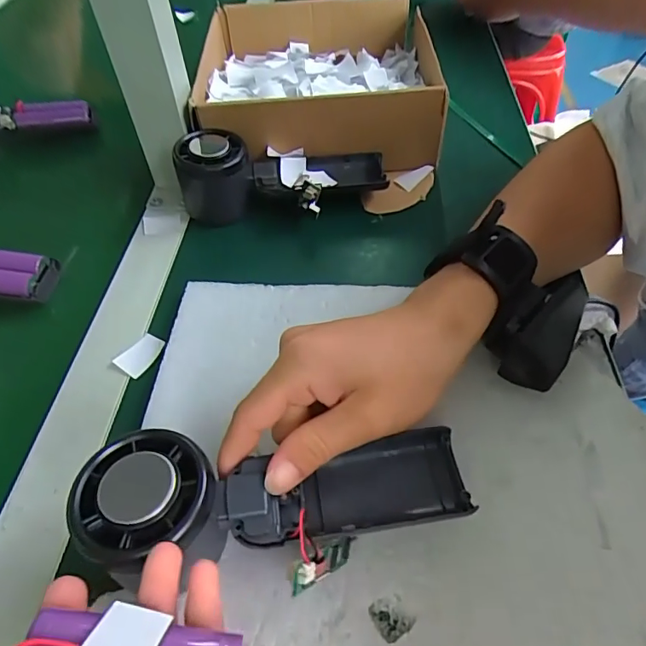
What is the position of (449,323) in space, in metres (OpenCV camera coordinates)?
(0.063, 0.000, 0.241)

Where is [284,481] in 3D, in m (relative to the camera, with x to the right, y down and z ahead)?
(-0.017, 0.070, 0.214)

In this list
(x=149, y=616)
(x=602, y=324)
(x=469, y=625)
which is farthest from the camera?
(x=602, y=324)

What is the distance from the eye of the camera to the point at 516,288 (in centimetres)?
26.7

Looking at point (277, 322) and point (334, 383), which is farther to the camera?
point (277, 322)

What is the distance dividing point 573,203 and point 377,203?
14.6 centimetres

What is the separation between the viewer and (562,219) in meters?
0.311

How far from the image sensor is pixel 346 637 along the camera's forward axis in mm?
208

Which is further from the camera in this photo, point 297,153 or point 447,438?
point 297,153

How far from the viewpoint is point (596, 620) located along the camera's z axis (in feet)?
0.684

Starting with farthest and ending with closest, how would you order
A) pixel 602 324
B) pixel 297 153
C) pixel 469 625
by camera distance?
pixel 297 153 > pixel 602 324 > pixel 469 625

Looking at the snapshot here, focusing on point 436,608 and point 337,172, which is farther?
point 337,172

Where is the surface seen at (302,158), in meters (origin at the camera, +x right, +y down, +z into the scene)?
(-0.016, -0.132, 0.391)

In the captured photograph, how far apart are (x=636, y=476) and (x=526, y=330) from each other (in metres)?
0.090

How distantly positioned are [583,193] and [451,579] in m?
0.241

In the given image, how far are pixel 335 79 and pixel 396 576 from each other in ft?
1.267

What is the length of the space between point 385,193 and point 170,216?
0.178 m

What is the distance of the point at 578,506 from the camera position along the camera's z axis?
9.33 inches

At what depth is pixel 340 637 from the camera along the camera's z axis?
0.684 feet

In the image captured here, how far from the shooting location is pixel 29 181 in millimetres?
514

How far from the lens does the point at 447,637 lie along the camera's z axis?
0.207m

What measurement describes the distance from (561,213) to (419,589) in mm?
237

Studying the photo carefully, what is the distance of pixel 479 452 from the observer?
9.99 inches
